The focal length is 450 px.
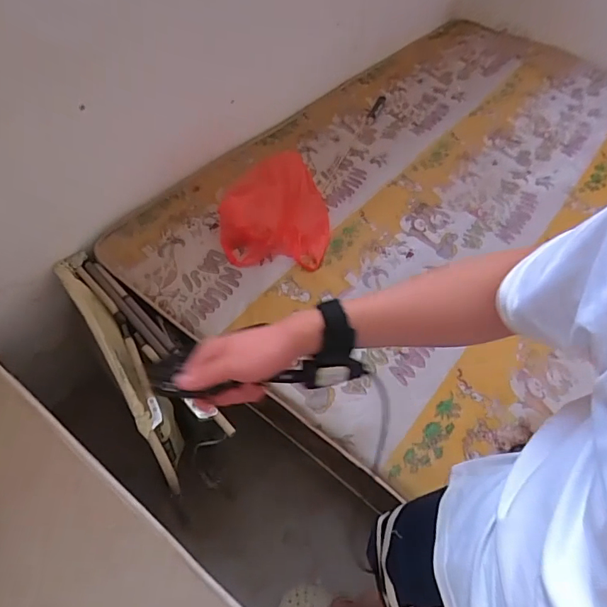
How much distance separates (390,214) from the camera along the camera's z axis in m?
1.263

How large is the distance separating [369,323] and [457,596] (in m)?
0.290

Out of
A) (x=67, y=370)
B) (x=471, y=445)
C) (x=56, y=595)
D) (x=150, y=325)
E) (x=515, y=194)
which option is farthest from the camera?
(x=515, y=194)

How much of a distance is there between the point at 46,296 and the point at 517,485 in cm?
106.9

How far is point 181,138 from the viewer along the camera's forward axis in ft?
5.031

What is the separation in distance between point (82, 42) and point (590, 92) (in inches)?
71.18

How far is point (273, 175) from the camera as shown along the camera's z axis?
4.010 feet

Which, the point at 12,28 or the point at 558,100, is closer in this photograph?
the point at 12,28

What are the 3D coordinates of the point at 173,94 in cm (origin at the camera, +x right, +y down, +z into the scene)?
(-36.0, -56.8, 123.8)

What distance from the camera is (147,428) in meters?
0.843

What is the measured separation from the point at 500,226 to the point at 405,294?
99.2cm

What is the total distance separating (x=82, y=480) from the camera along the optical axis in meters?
0.776

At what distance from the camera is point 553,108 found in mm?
1767

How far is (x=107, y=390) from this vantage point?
1.160m

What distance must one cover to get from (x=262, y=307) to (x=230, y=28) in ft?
1.997

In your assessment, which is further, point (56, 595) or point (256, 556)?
point (256, 556)

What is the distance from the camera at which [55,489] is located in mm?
759

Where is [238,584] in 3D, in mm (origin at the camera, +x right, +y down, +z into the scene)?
(-166, 713, 1096)

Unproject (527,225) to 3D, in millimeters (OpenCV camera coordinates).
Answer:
(639, -220, 1360)

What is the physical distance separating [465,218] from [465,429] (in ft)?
2.126

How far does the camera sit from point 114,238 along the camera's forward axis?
1.097 metres

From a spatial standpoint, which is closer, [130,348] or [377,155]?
[130,348]

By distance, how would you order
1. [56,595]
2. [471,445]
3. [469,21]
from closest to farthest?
[56,595] → [471,445] → [469,21]
